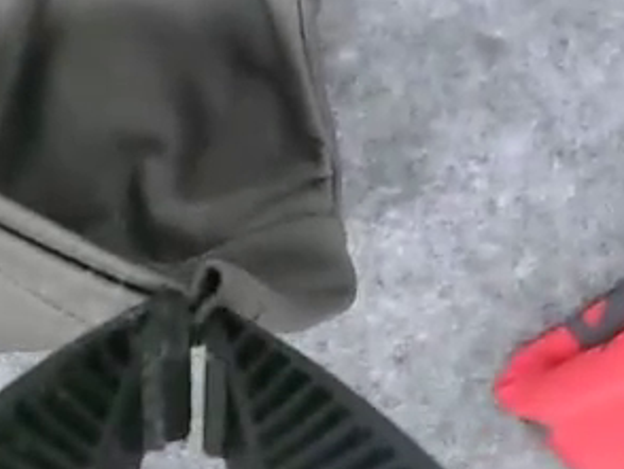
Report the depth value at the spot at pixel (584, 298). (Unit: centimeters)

About 24.3 centimeters.

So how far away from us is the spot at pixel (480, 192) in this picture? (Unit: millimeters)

About 229 millimeters.

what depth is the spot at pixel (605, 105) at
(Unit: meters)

About 0.221 meters.

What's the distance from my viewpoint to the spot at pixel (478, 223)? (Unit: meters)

About 0.232 meters.

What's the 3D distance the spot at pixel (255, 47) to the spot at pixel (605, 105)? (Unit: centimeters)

About 8.1 centimeters.

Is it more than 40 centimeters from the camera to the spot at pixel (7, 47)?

No.

